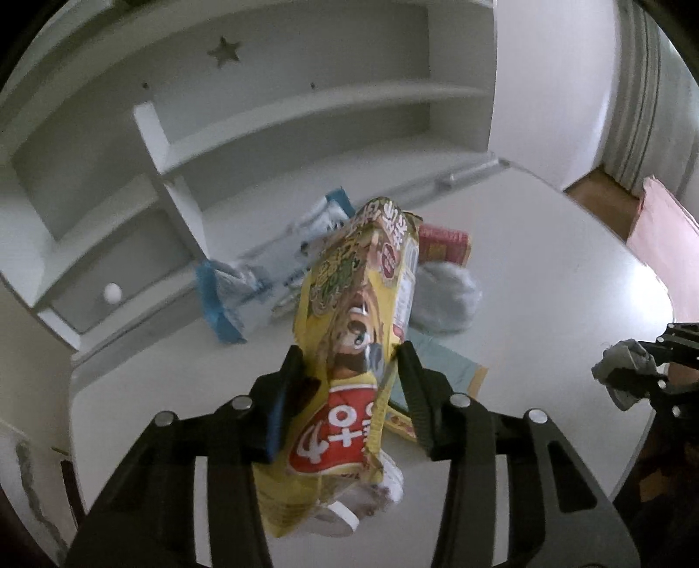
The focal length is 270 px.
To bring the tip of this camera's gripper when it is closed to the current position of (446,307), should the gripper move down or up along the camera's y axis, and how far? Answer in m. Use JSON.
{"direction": "up", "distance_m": 0.021}

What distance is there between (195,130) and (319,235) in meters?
0.245

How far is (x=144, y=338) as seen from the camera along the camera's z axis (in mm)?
208

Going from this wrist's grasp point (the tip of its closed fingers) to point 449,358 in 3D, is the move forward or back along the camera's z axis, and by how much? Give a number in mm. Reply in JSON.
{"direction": "forward", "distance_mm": 35}

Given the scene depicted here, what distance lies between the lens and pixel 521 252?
0.764 ft

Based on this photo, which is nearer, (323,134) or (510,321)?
(510,321)

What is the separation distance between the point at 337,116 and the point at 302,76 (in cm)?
9.0

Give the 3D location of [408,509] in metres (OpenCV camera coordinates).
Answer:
(0.034, 0.132, 0.117)

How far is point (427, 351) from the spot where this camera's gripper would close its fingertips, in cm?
6.8

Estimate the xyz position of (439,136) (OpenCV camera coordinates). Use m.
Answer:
(0.165, -0.284, 0.426)

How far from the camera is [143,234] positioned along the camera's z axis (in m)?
0.203

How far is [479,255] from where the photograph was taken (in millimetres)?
235

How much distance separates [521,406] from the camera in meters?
0.146

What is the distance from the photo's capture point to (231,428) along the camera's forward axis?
0.061 metres

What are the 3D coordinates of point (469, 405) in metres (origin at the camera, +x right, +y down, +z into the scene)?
(0.036, 0.036, 0.070)

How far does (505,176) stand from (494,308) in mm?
253

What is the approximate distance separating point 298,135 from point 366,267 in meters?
0.336

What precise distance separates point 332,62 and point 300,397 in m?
0.407

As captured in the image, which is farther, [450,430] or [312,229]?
[312,229]

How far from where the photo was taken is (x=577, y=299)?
0.626 feet

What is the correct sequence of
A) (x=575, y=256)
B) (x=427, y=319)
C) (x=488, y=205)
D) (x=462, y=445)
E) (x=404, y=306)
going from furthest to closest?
(x=488, y=205)
(x=575, y=256)
(x=427, y=319)
(x=404, y=306)
(x=462, y=445)

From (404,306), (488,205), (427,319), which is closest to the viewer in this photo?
(404,306)

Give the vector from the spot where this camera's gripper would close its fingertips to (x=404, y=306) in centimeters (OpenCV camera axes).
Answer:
(2.4, -2.7, -1.1)

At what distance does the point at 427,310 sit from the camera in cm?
17.9

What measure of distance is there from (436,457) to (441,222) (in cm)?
24.8

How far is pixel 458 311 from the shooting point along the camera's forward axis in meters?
0.174

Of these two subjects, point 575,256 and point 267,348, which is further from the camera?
point 575,256
